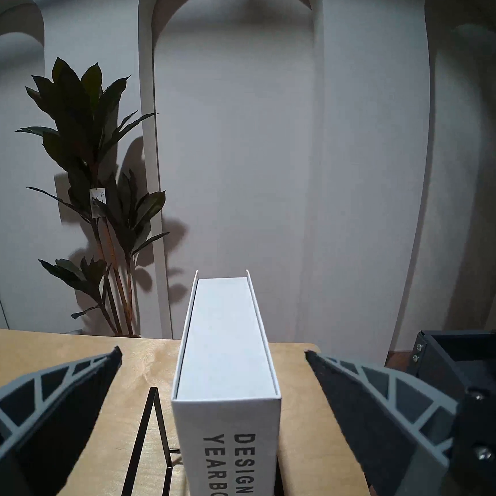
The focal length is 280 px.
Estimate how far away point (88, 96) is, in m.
0.93
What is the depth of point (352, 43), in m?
0.99
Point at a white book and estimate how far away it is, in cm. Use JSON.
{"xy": [226, 393], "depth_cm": 11.5}
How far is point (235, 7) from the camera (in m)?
1.13
